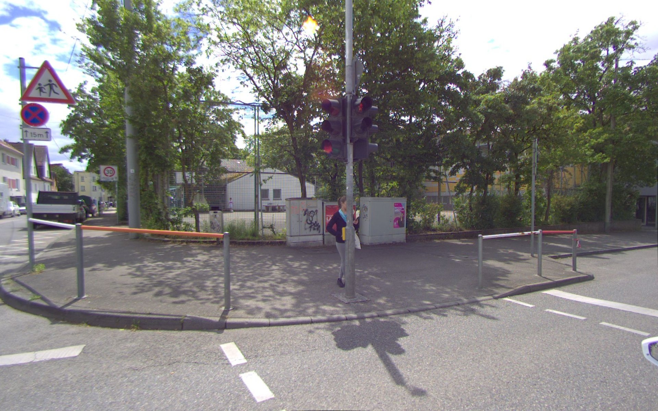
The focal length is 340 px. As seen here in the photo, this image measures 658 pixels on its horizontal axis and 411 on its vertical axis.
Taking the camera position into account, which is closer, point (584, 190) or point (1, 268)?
point (1, 268)

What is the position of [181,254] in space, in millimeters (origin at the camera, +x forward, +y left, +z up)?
(7473, 3328, -992)

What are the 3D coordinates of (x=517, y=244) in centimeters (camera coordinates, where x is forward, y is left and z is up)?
(1202, -661, -125)

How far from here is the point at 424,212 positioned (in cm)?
1431

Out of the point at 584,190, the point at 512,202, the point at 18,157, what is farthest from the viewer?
the point at 18,157

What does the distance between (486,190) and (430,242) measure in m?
6.52

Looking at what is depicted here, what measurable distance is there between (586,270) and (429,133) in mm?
6709

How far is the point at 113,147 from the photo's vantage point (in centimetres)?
2069

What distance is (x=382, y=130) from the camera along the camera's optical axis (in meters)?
10.1

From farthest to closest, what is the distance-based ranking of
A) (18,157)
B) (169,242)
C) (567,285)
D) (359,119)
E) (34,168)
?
(34,168), (18,157), (169,242), (567,285), (359,119)

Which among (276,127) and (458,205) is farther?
(458,205)

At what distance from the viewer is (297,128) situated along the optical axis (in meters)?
10.5

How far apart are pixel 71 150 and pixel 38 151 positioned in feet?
192

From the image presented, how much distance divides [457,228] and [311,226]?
7275mm

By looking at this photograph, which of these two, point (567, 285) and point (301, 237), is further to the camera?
point (301, 237)

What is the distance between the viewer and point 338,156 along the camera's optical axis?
17.0 ft

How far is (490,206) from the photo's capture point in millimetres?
16398

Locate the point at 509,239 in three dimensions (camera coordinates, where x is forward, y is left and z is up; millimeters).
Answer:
(13220, -6960, -1183)

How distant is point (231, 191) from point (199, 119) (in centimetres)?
2756

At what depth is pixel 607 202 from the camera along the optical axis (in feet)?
79.2

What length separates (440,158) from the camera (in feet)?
42.4

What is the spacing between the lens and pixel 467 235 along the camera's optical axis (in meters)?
13.9

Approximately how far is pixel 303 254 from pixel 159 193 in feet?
21.5
